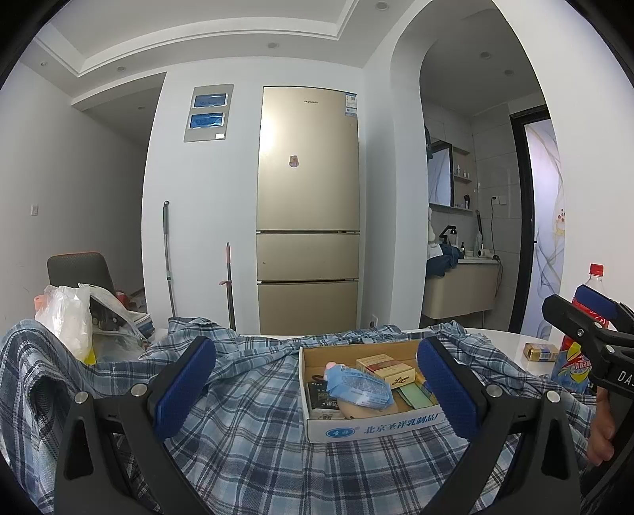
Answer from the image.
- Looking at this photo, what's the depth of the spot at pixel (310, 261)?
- 122 cm
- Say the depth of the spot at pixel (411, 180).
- 134 cm
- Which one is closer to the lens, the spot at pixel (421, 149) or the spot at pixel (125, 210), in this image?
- the spot at pixel (421, 149)
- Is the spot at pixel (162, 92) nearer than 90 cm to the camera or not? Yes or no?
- no
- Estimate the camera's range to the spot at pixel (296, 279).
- 122 cm
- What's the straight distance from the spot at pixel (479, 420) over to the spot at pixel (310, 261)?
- 117 cm
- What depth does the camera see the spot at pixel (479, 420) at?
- 5 cm
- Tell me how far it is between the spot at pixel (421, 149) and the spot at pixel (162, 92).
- 204 cm
